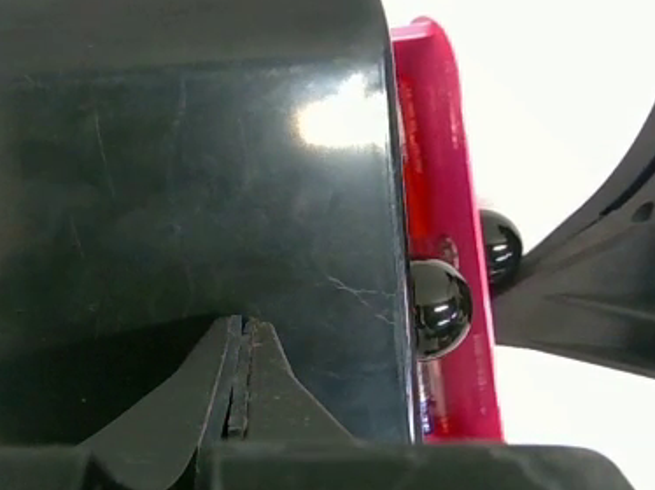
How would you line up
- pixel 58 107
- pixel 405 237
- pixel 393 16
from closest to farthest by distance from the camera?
pixel 58 107, pixel 405 237, pixel 393 16

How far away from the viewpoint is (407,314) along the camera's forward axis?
160mm

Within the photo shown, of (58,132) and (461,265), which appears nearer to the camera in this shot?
(58,132)

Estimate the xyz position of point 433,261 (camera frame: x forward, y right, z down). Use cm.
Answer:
(19.8, 3.0, 0.5)

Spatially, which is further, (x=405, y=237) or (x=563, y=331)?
(x=563, y=331)

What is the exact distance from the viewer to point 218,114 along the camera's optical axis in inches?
5.58

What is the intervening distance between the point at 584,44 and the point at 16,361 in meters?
0.335

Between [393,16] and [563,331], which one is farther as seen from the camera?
[393,16]

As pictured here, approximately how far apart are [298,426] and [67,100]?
0.084m

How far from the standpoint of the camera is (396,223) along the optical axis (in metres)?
0.156

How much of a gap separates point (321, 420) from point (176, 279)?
0.208 ft

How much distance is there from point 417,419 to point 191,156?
8.0cm

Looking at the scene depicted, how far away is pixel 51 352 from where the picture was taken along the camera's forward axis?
13.6cm

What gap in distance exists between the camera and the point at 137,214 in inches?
5.47

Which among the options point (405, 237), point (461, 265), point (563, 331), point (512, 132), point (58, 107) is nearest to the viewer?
point (58, 107)

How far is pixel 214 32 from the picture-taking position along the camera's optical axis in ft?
0.464

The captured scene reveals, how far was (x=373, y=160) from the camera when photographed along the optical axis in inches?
6.02

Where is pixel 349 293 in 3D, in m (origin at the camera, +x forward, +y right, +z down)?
(0.154, 0.005, 0.011)

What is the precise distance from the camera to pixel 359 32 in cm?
15.0

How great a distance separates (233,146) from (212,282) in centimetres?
2.9

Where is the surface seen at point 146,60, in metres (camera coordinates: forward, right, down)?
(0.137, -0.037, -0.037)

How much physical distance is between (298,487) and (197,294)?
115 mm

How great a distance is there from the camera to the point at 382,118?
0.501 feet
